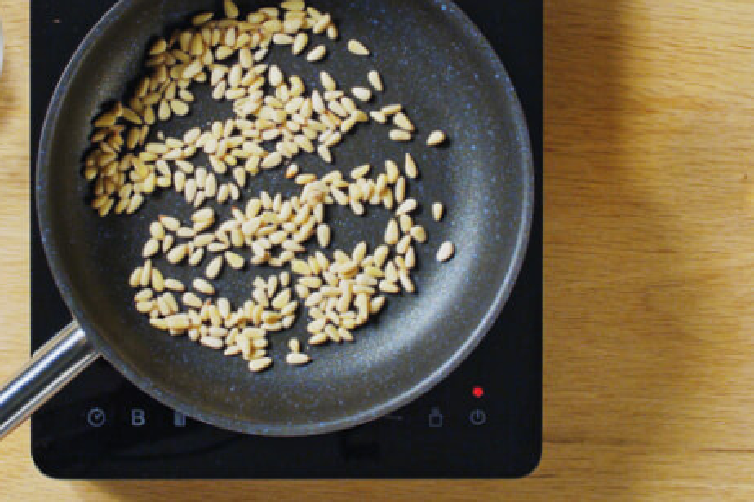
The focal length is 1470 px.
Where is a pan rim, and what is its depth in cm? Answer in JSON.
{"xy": [465, 35], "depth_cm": 83.2}
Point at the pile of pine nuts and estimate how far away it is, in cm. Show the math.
Location: (263, 215)
Endpoints: (191, 20), (325, 343)
Span in pixels = sqrt((325 - 191)**2 + (343 - 20)**2) = 350 px
Real span ~ 20.6 cm
Depth = focal length * real span / span in pixels = 1470 * 20.6 / 350 = 86.5 cm
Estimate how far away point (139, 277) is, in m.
0.866
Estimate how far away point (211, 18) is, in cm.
87.3
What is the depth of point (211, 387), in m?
0.856
